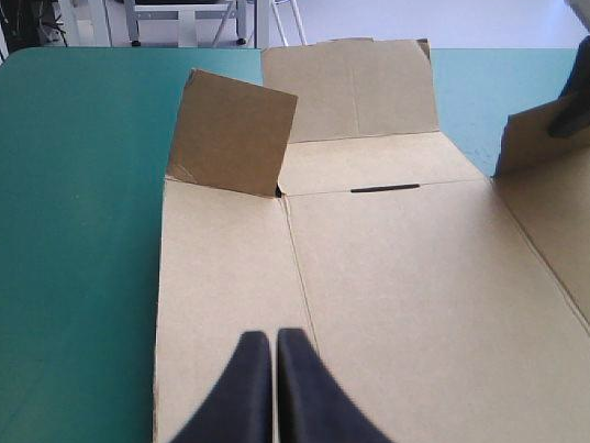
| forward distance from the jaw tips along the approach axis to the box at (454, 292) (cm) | 21.4 |
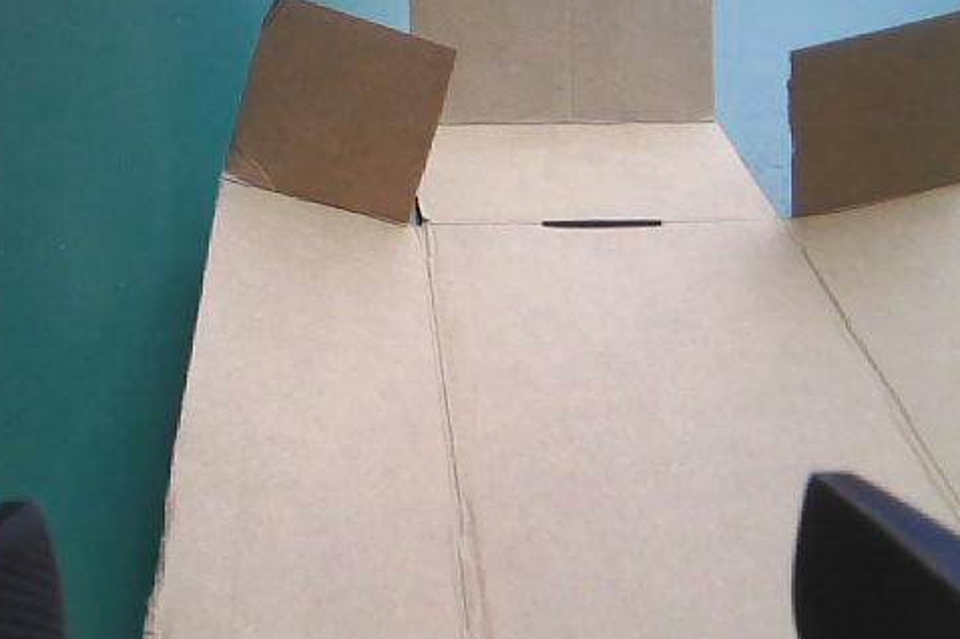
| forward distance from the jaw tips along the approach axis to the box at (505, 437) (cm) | 23.1 |
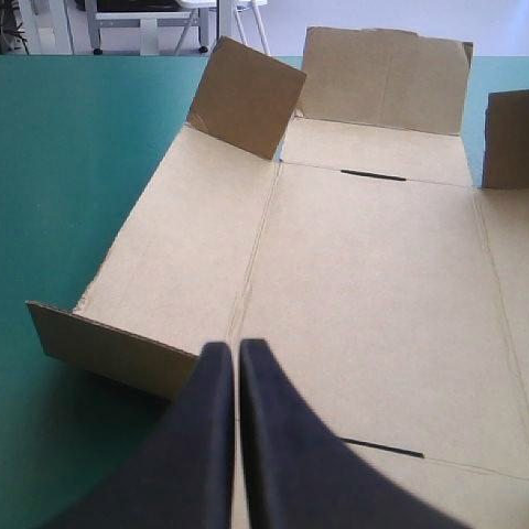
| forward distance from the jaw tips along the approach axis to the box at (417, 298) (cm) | 23.5 |
